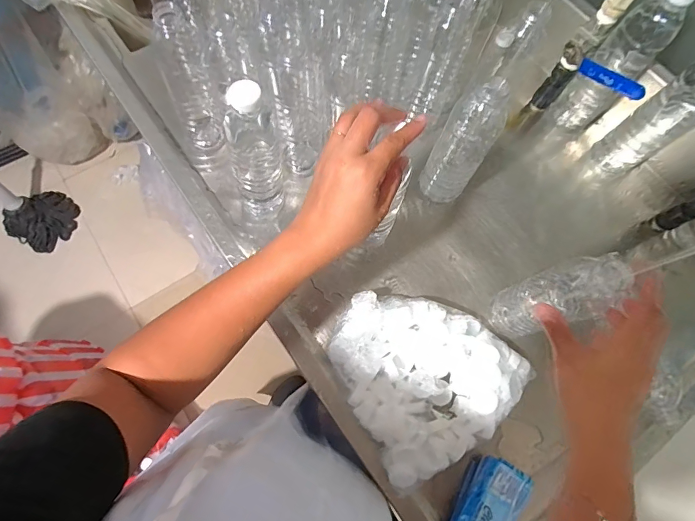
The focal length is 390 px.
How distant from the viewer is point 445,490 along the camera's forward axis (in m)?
0.463

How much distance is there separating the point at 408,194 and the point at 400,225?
5.4 cm

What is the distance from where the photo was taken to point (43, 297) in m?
1.351

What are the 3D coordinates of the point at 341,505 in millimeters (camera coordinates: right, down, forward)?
(-5, 206, 331)

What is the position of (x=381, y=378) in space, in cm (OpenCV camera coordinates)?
(4.0, 14.0, 46.9)

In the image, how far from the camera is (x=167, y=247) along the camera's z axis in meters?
1.481

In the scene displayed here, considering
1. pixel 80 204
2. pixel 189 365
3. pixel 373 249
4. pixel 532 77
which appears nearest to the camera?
pixel 189 365

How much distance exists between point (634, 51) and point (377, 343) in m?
0.483

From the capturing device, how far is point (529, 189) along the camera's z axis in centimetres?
61.1

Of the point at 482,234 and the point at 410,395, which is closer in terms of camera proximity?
the point at 410,395

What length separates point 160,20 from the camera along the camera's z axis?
40.8cm

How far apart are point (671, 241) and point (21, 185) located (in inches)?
78.40

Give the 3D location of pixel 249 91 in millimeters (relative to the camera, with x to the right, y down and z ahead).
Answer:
(-93, -160, 369)

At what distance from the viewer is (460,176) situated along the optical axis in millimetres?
504

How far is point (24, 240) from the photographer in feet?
4.459

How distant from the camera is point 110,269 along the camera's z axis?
1.403 m

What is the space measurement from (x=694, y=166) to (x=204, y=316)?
0.673 m

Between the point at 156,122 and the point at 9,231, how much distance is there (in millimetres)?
1204

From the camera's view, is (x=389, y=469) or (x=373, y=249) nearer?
(x=389, y=469)

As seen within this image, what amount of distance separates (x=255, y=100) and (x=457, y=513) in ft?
1.607

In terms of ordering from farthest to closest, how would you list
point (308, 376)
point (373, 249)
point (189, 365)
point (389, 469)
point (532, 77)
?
1. point (532, 77)
2. point (373, 249)
3. point (308, 376)
4. point (389, 469)
5. point (189, 365)

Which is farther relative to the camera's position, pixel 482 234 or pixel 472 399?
pixel 482 234

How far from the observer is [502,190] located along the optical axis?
606 mm
